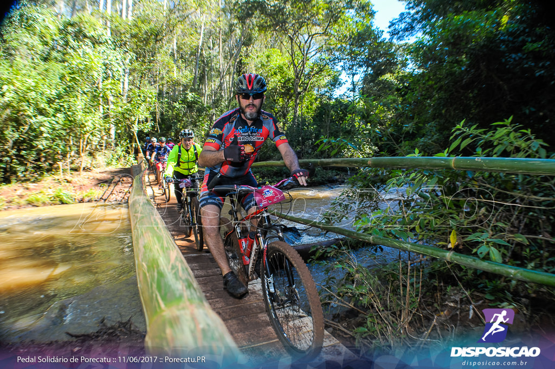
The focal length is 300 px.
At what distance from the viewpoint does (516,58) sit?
14.8ft

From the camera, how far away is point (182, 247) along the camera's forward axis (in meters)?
4.73

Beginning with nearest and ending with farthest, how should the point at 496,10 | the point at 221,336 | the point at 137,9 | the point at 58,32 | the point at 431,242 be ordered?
1. the point at 221,336
2. the point at 431,242
3. the point at 496,10
4. the point at 58,32
5. the point at 137,9

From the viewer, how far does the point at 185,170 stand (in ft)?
19.9

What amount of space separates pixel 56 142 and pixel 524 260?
13006 mm

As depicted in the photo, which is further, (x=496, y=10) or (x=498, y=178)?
(x=496, y=10)

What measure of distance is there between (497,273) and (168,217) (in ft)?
21.7

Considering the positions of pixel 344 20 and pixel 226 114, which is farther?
pixel 344 20

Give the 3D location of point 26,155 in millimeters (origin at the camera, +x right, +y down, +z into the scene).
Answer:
(-8374, -969, 9891)

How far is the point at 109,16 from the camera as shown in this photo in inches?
929

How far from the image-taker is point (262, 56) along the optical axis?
29047 millimetres

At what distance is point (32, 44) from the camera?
1263cm

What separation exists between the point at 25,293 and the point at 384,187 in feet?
12.9

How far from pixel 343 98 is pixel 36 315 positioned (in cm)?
2124

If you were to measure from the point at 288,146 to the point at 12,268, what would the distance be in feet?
13.1

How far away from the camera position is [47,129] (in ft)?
32.7

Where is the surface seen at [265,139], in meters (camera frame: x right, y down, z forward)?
(-0.12, -0.45, 2.96)

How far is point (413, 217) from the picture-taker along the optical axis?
8.22ft

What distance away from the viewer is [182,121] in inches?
1081

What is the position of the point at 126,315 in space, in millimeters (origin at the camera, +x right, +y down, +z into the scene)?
(-1343, 1160, 2625)

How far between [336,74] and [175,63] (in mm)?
17698

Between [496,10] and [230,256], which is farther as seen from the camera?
[496,10]

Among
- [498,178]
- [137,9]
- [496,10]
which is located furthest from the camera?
[137,9]
